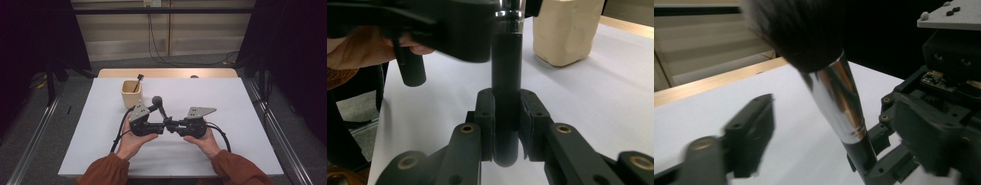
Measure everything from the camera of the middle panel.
Is the makeup brush at [506, 77] further back in the scene than the spot at pixel [419, 140]? (yes/no)
=> No.
Taking depth into account, what's the distance between the makeup brush at [506, 77] and the spot at pixel [553, 13], in cm? No need to be exact.
=> 21 centimetres.
Which object lies further away from the lens, the spot at pixel [553, 13] or the spot at pixel [457, 64]?
=> The spot at pixel [457, 64].
Range to the spot at pixel [633, 70], in cm? No need to be exact.
=> 25 centimetres.
Between the spot at pixel [419, 140] and the spot at pixel [537, 104], what's the distance, in cm? No need to be exact.
=> 19 centimetres.
